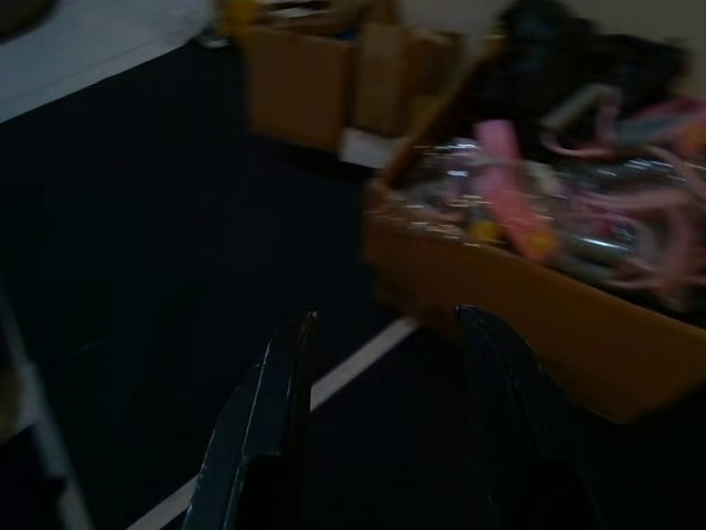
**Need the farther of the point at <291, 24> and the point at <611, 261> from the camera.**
the point at <291, 24>

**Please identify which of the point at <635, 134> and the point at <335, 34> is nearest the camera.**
the point at <635, 134>

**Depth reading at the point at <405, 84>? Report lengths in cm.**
88.1 centimeters

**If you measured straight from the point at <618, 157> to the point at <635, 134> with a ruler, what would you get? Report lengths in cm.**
3.5 centimeters

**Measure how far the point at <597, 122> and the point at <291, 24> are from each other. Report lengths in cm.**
61.7 centimeters

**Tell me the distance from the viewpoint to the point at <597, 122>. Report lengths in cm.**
63.8 centimeters

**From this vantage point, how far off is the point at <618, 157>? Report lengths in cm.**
60.5 centimeters

